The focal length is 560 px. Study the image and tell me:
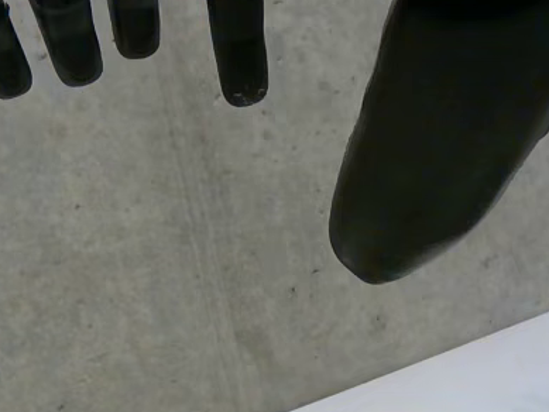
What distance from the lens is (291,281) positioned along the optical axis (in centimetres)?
71.5

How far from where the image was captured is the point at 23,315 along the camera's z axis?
592 millimetres

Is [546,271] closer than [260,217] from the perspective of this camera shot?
No

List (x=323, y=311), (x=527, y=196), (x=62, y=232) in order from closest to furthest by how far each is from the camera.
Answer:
(x=62, y=232), (x=323, y=311), (x=527, y=196)

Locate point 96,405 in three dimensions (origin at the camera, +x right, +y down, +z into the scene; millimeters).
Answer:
(-206, 231, 618)

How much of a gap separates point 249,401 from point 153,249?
0.229m

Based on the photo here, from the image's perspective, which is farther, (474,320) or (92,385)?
(474,320)

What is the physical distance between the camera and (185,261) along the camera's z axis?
66.3cm

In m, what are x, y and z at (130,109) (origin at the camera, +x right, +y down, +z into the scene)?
(-0.168, -0.112, 0.644)

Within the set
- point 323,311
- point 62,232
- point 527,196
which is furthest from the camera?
point 527,196

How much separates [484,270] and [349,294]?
230 mm

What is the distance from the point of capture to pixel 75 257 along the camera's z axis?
615mm

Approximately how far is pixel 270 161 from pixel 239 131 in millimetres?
54

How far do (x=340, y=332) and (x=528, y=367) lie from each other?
237mm

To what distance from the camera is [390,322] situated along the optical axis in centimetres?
77.0

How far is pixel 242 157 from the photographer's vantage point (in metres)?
0.694

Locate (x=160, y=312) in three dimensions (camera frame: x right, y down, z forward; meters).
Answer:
(-0.137, 0.127, 0.649)

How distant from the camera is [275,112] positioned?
2.341ft

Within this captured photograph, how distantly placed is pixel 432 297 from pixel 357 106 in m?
0.290

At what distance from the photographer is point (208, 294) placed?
0.672 m

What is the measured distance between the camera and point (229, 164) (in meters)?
0.688

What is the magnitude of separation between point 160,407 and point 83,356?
0.365 feet

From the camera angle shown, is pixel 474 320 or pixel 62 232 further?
pixel 474 320
